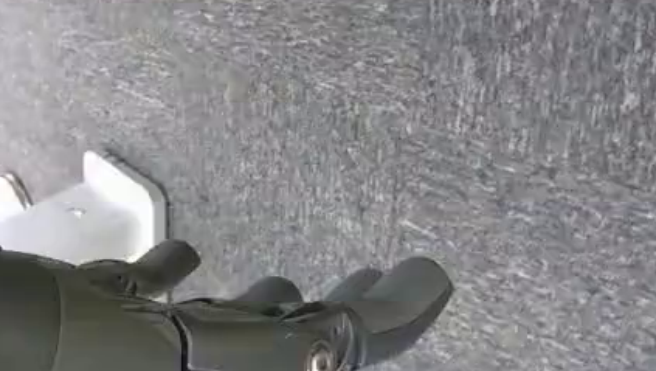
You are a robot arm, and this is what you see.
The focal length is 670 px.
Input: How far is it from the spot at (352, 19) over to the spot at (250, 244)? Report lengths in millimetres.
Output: Somewhere around 401mm.
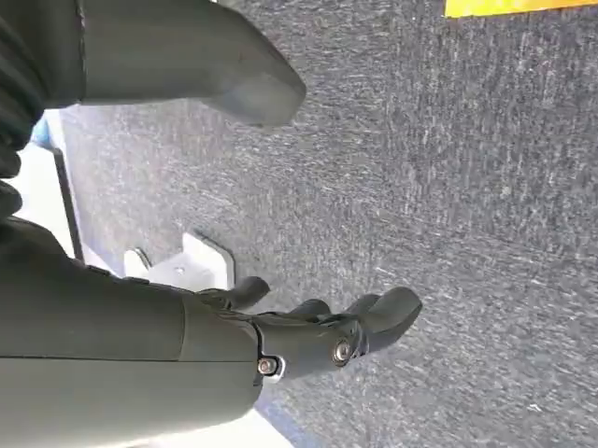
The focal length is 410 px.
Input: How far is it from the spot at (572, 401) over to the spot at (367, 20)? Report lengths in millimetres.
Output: Somewhere around 651mm.
